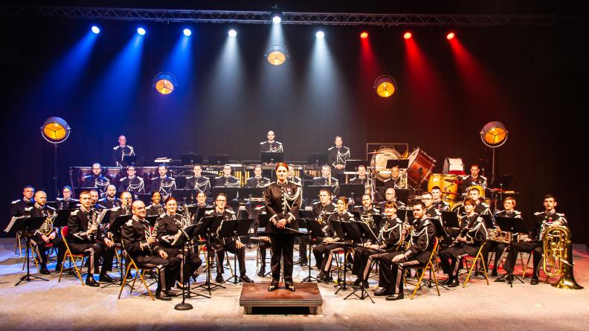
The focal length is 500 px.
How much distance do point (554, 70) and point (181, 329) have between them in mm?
14230

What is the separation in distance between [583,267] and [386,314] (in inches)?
246

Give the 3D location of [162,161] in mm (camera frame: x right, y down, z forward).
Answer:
(-3922, -110, 14805)

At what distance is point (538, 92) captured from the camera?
16.0 m

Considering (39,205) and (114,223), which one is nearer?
(114,223)

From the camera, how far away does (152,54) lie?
53.8 ft

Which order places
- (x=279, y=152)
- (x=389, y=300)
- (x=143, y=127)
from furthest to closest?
1. (x=143, y=127)
2. (x=279, y=152)
3. (x=389, y=300)

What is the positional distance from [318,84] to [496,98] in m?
5.86

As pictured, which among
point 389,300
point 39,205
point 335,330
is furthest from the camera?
point 39,205

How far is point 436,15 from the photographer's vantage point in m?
14.8

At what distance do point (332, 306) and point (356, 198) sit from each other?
5.50 metres

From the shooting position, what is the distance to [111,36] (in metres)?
16.2

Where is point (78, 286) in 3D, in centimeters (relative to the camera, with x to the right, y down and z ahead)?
(-389, 218, 897)

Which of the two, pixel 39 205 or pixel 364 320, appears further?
pixel 39 205

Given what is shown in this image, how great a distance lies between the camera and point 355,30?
54.2ft

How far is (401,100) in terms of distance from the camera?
16750 mm

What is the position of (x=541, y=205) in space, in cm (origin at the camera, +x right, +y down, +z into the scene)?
(780, 127, 1576)

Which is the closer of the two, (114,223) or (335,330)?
(335,330)

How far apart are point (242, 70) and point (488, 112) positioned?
8.29 metres

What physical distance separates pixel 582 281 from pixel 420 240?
3985mm

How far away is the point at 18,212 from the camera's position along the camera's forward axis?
11.1 m

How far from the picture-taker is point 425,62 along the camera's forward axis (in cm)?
1658

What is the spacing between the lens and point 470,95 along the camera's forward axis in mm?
16547
